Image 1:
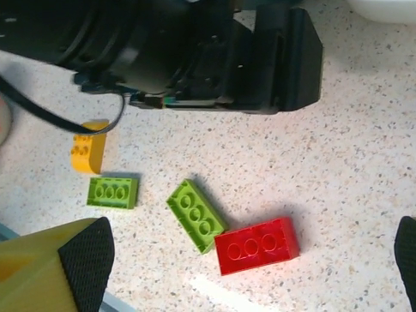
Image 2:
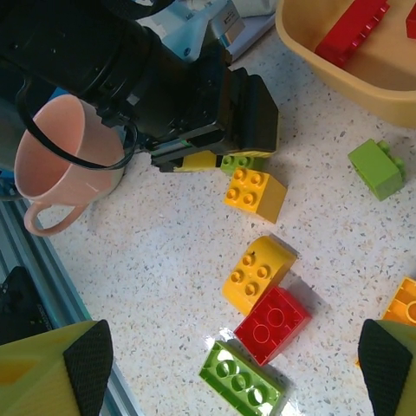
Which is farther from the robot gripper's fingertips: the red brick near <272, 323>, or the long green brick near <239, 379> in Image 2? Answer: long green brick
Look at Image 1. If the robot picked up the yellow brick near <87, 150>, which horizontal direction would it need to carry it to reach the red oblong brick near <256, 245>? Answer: right
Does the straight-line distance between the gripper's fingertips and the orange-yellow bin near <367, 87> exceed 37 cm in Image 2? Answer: no
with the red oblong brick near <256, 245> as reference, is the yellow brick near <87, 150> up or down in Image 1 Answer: up
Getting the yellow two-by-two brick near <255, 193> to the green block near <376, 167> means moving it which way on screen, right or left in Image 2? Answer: right
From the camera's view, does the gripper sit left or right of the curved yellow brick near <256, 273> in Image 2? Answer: left
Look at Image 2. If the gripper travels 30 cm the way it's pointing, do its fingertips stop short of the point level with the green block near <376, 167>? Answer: no
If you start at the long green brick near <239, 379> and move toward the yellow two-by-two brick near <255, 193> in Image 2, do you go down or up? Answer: up
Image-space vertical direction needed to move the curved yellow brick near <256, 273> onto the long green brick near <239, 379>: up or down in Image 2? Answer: down
